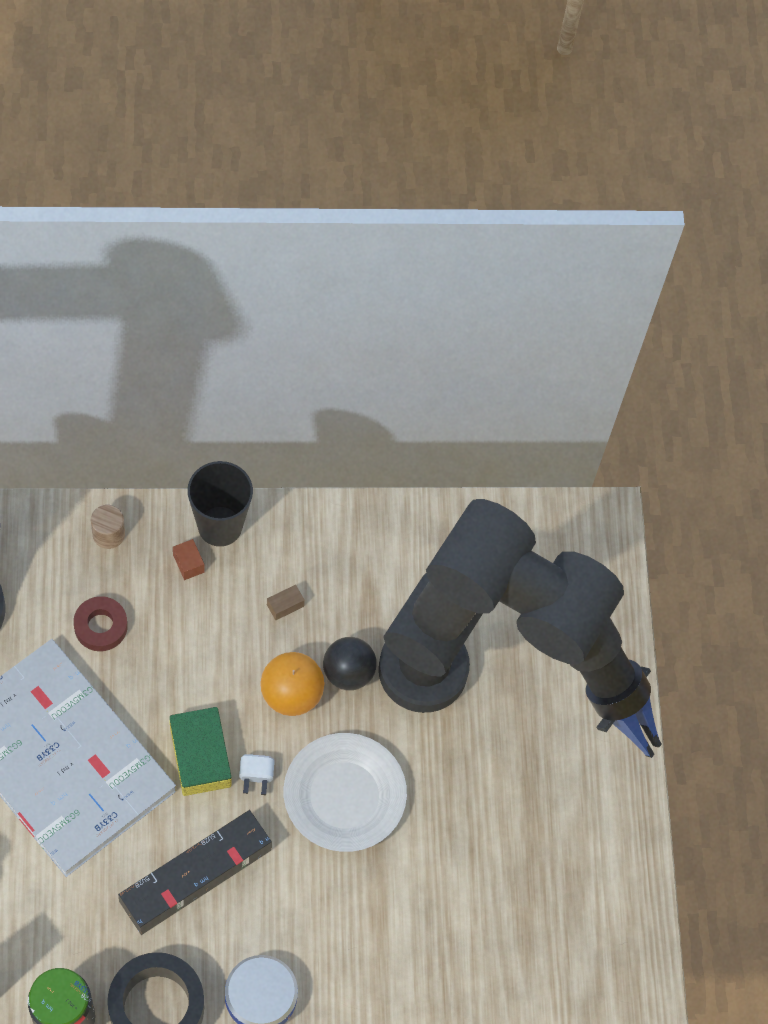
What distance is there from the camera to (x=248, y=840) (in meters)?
2.720

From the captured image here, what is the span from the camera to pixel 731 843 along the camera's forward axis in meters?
3.555

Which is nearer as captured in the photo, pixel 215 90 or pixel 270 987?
pixel 270 987

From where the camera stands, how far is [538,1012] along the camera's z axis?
2.697m

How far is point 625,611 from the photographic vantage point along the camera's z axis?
2917 mm

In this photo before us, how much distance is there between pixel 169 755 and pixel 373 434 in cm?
66.2

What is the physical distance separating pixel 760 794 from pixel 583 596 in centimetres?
122.1

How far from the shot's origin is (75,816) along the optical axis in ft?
8.966

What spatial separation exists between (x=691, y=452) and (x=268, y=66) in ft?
3.423

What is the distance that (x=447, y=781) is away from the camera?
2.807 m

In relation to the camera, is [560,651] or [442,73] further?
[442,73]

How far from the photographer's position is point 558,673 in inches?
113.22

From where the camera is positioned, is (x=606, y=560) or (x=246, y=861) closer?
(x=246, y=861)

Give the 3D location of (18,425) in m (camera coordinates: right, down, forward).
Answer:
(-0.512, -0.121, 3.190)

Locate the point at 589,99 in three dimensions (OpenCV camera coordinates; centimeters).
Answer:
(37.1, -74.5, 411.5)

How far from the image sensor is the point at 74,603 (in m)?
2.871

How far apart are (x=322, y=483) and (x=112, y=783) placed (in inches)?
30.80
